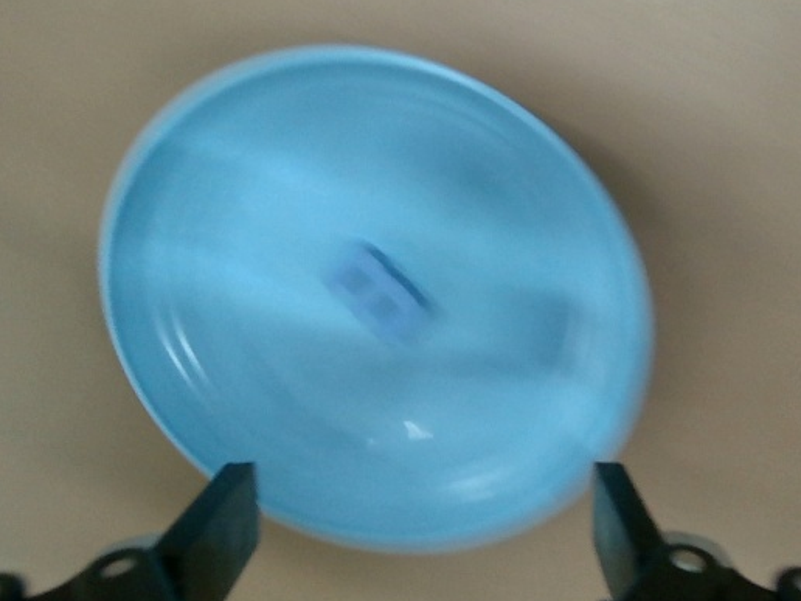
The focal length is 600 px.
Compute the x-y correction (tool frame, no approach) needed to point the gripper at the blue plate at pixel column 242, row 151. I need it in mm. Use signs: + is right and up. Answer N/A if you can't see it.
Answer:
-68, +93
